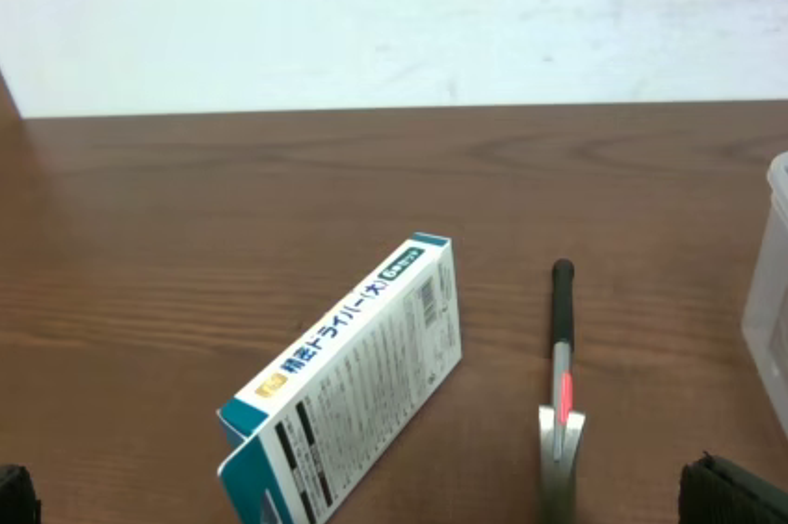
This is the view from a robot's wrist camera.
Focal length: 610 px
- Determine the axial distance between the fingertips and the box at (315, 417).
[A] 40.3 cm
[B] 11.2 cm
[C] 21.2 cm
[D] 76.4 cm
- [B]
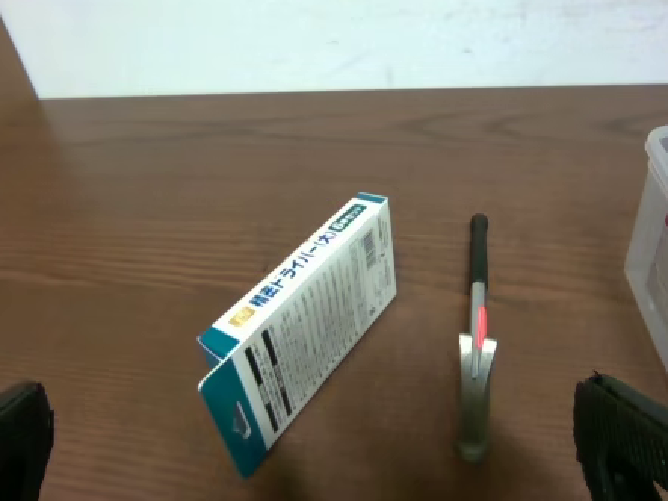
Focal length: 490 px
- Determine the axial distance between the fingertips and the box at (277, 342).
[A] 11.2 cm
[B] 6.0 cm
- [A]
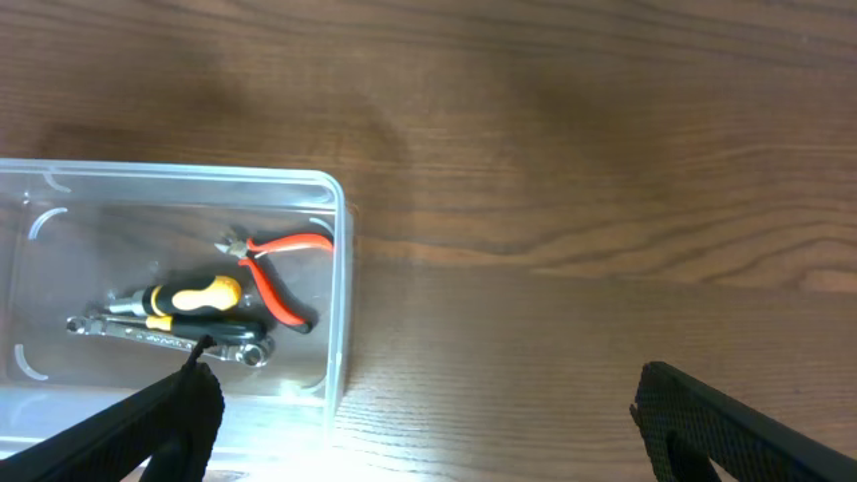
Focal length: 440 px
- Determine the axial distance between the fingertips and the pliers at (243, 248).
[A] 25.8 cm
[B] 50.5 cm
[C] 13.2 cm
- [A]
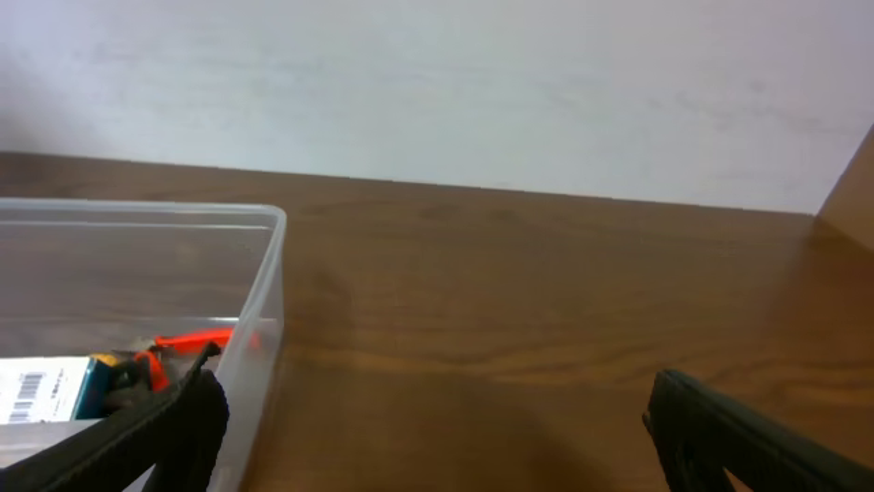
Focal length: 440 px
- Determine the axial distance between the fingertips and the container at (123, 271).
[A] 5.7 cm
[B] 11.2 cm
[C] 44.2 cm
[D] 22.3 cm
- [D]
